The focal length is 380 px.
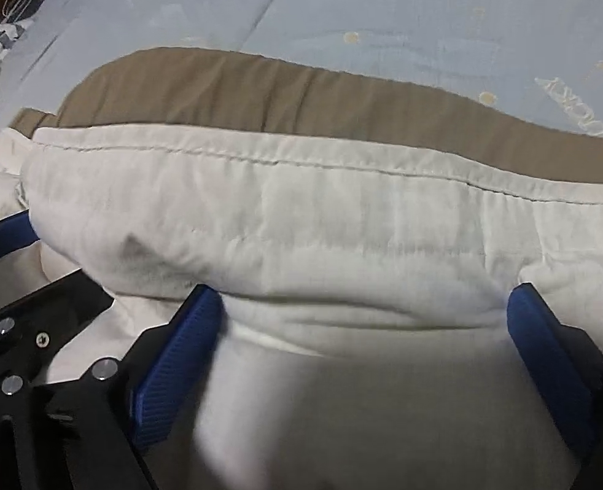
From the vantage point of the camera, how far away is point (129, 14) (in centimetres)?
45.0

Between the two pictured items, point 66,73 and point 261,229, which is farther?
point 66,73

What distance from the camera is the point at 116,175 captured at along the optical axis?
11.8 centimetres

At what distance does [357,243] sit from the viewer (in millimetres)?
114

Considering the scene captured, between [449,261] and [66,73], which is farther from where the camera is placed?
[66,73]

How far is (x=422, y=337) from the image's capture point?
120 mm

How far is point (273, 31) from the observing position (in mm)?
306

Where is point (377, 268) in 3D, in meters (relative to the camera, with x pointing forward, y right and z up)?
(0.113, 0.023, -0.007)

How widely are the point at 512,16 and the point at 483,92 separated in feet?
0.350

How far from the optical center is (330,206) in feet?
0.375

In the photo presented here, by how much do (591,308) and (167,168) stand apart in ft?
0.505

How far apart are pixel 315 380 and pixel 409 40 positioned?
252 mm

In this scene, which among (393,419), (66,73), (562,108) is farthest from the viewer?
(66,73)

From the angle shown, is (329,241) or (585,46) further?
(585,46)

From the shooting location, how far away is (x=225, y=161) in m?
0.117

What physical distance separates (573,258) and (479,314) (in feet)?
0.141

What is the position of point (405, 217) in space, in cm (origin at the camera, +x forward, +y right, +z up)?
(11.4, 3.2, 0.8)

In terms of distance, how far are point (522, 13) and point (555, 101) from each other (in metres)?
0.112

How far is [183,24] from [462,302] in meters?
0.417

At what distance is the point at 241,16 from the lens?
13.37 inches

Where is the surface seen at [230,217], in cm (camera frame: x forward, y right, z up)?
(11.6, -2.2, 0.8)

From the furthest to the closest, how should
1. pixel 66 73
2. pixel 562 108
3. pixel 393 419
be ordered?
pixel 66 73 → pixel 562 108 → pixel 393 419

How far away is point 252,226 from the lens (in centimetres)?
11.6
